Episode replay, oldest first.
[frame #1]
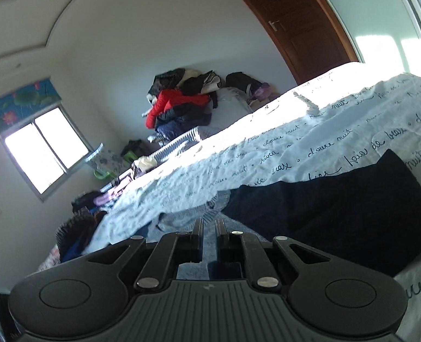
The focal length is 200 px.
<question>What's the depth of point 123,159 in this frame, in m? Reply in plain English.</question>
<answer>About 2.539m from the camera.</answer>
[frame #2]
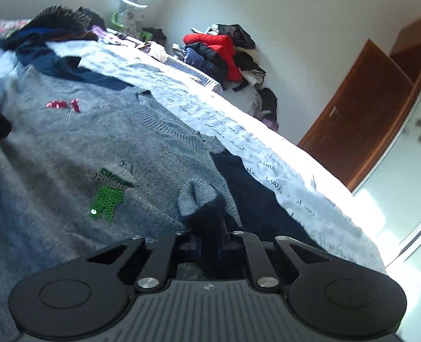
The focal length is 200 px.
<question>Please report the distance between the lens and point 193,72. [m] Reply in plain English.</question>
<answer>1.019m or so.</answer>
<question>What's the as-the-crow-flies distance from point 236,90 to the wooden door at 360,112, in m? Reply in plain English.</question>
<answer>They're about 1.573m apart.</answer>
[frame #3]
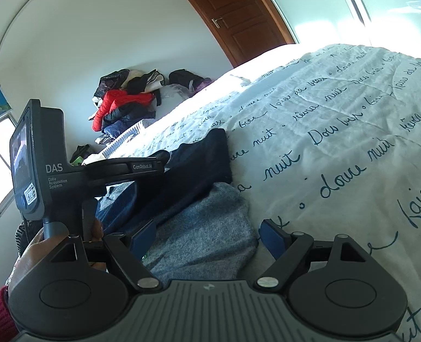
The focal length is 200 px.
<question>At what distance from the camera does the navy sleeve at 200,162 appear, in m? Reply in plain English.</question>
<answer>It's 0.293m away.</answer>
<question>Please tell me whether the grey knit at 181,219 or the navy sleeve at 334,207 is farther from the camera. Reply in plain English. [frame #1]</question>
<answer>That would be the grey knit.</answer>
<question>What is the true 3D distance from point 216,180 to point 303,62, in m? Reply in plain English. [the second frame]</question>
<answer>That's roughly 2.448m.</answer>
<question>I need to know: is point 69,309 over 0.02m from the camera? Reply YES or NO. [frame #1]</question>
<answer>YES.</answer>
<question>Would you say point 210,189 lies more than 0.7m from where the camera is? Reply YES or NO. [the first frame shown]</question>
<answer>NO.</answer>
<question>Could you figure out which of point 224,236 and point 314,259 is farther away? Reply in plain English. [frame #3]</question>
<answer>That's point 224,236.</answer>
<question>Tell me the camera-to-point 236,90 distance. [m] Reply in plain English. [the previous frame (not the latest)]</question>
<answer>About 1.929m.</answer>
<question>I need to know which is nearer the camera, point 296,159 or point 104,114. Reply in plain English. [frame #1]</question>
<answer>Point 296,159, it seems.</answer>
